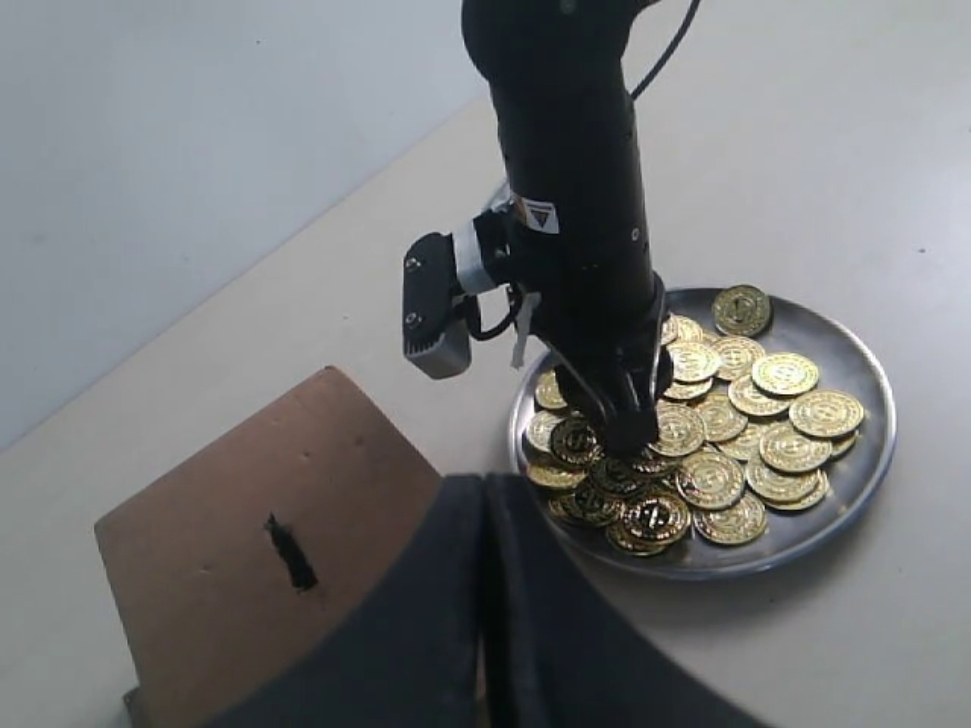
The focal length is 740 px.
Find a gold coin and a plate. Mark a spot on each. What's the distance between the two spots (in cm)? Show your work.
Gold coin: pixel (744, 310), depth ≈ 46.1 cm
Plate: pixel (851, 370), depth ≈ 41.0 cm
Offset in the image plane ≈ 5.3 cm
Depth offset = 46.1 - 41.0 = 5.1 cm
Straight-line distance = √(offset in the image plane² + depth offset²) = √(5.3² + 5.1²) = 7.4 cm
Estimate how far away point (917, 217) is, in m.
0.490
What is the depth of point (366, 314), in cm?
59.4
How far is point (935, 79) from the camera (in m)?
0.595
